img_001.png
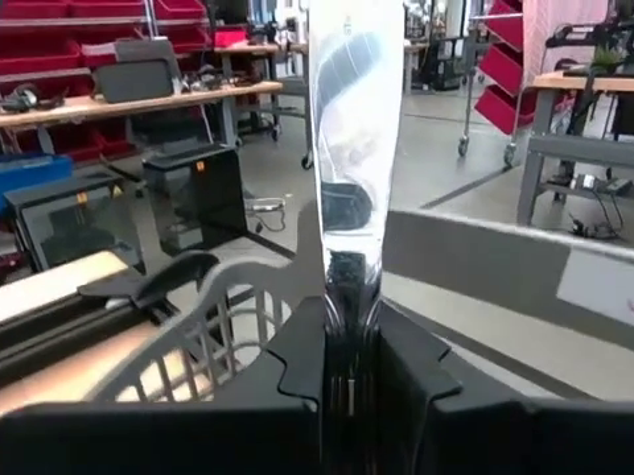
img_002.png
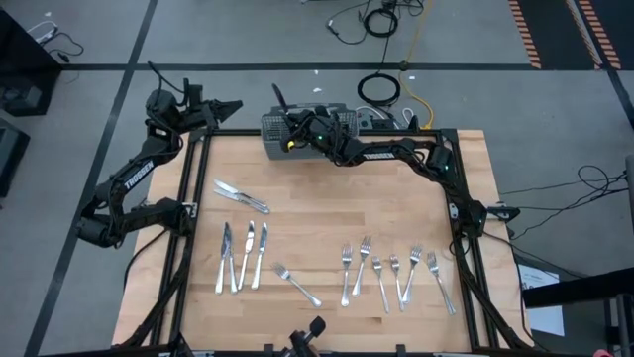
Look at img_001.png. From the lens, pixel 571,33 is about 7 ft away.
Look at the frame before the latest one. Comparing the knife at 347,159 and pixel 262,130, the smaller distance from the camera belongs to the knife at 347,159.
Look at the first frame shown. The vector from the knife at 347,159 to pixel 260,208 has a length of 9 ft.
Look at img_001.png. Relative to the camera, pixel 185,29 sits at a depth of 13 ft.
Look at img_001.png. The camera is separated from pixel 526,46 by 10 ft.
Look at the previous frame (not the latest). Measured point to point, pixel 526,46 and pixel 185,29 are 10 ft apart.
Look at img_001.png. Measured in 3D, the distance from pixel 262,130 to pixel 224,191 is 8 ft.
